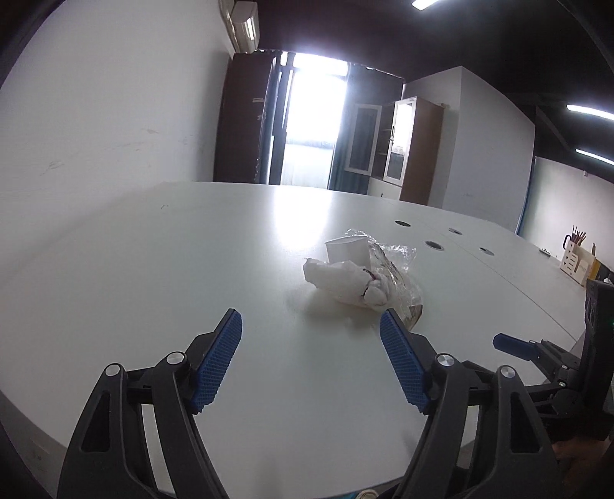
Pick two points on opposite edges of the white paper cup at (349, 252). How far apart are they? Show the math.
Real size ≈ 6.1 cm
Edges: (328, 254), (369, 251)
Size in the image = √((369 - 328)² + (254 - 251)²) = 41 px
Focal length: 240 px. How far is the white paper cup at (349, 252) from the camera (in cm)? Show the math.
Distance from the camera = focal length · real size / size in the image = 240 · 6.1 / 41 = 35.7 cm
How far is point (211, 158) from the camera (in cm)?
203.7
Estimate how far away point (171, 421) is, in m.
0.047
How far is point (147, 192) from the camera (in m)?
0.796
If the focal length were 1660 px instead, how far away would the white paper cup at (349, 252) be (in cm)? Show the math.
Distance from the camera = focal length · real size / size in the image = 1660 · 6.1 / 41 = 247.0 cm
